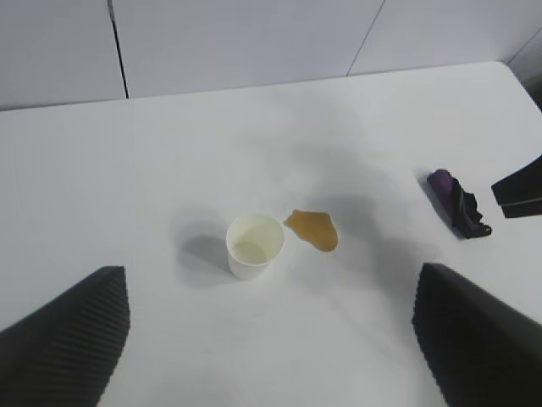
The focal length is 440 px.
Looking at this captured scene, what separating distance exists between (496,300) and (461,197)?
0.619m

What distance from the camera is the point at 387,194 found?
0.728m

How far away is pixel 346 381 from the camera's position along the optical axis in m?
0.560

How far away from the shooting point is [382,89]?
33.90 inches

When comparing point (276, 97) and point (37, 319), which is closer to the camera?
point (37, 319)

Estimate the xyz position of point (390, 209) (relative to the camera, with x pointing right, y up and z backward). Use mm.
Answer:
(186, -29, -711)

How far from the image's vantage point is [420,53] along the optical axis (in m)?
0.860

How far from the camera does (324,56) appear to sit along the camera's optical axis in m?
0.777

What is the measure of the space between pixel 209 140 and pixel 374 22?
1.120 ft

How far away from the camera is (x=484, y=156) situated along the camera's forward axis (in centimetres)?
81.3

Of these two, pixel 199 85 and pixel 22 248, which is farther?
pixel 199 85

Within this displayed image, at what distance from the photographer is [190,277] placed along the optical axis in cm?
59.4

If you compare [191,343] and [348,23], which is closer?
[191,343]

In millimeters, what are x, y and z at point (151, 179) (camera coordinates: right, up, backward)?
(-189, 19, -662)

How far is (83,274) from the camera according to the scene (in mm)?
570

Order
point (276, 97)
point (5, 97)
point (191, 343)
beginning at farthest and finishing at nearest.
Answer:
1. point (276, 97)
2. point (5, 97)
3. point (191, 343)

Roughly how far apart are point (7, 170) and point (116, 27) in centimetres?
25.4

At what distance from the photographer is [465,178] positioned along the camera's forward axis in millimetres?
774

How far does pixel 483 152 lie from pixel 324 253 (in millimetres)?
393

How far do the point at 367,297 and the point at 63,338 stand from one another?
1.895ft

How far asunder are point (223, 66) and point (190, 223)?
0.271 m

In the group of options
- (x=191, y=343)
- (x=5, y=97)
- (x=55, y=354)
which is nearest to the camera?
(x=55, y=354)

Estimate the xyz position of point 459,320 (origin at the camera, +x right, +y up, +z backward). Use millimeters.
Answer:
(41, -29, -99)
